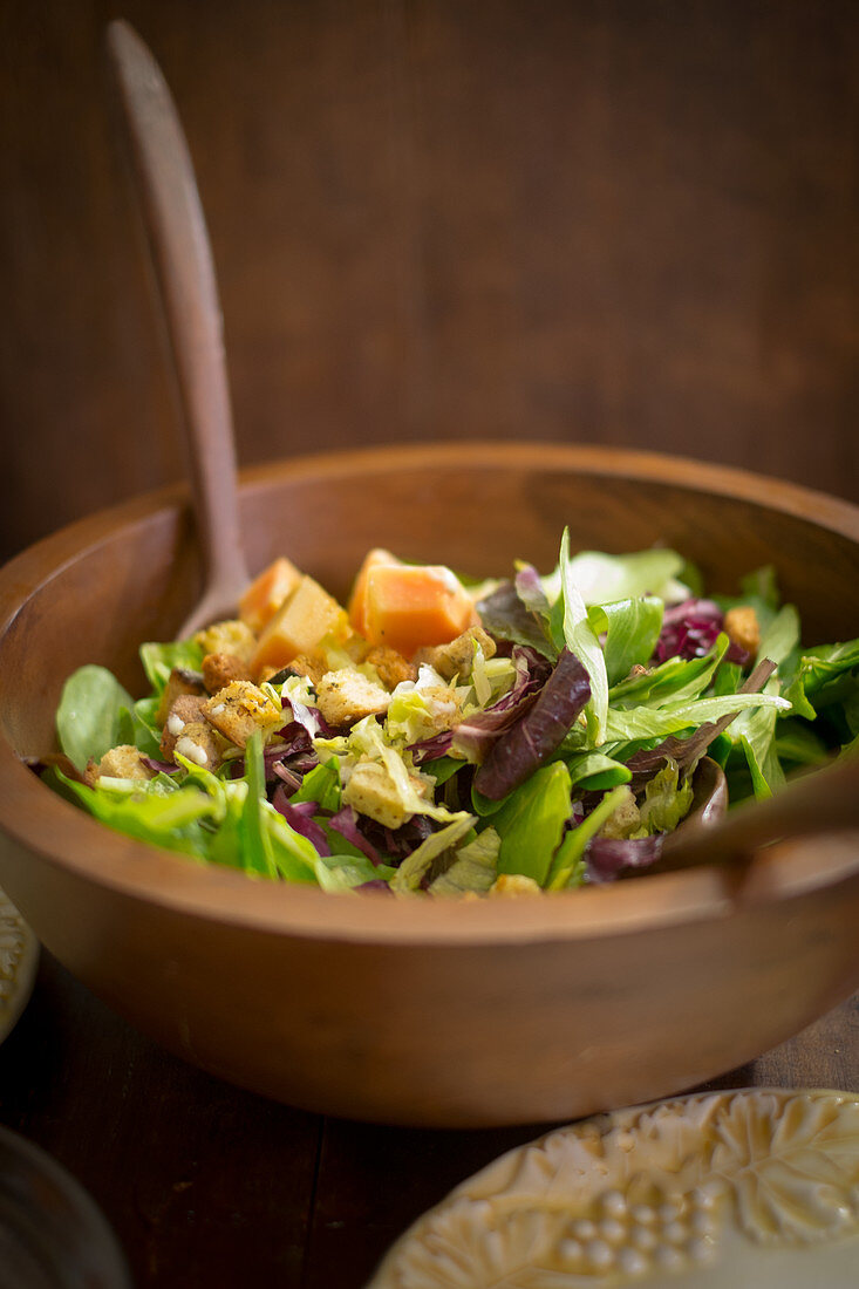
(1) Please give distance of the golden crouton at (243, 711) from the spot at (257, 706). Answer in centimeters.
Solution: 0.5 centimeters
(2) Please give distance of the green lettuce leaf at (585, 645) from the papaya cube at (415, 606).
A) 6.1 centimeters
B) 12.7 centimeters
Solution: A) 6.1 centimeters
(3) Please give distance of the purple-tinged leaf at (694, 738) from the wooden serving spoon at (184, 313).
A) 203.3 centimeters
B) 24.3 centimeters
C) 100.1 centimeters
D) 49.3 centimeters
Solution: B) 24.3 centimeters
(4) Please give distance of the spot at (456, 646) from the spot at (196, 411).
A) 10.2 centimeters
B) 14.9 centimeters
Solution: B) 14.9 centimeters
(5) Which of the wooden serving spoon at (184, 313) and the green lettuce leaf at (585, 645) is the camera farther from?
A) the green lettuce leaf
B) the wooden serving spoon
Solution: B) the wooden serving spoon
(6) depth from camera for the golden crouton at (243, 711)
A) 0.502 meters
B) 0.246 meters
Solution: A) 0.502 meters
